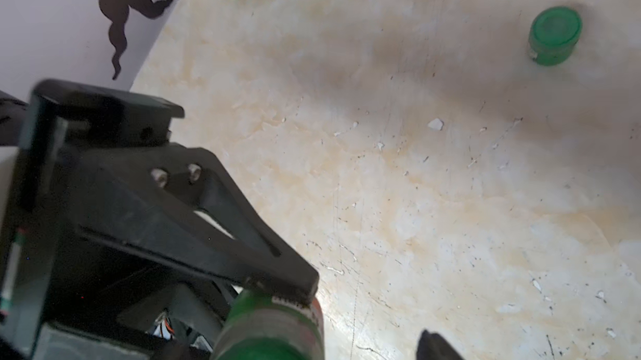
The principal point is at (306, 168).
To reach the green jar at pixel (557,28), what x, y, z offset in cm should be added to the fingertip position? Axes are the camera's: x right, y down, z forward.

(19.9, -14.3, 17.6)

